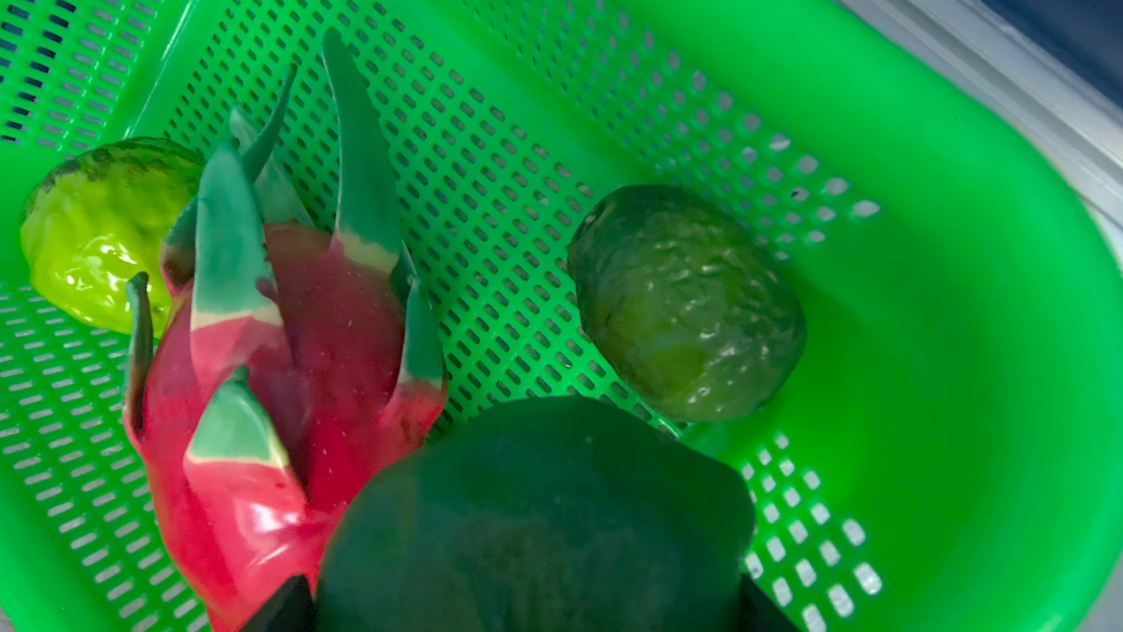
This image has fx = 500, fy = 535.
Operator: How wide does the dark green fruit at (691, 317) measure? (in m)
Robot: approx. 0.071 meters
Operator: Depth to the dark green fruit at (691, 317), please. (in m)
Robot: approx. 0.135 meters
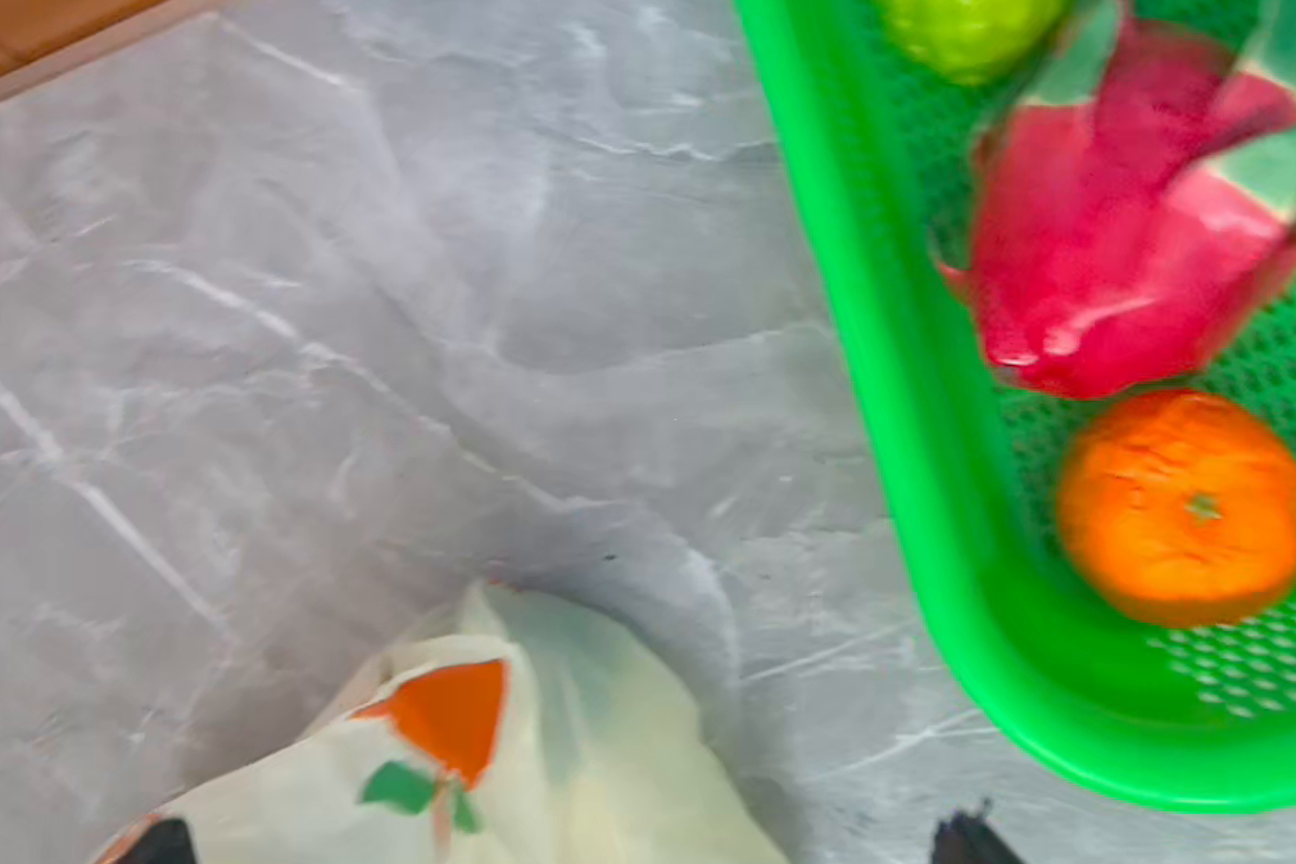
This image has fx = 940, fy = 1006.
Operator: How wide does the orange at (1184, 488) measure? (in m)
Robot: approx. 0.068 meters
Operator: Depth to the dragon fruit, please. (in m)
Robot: approx. 0.268 meters
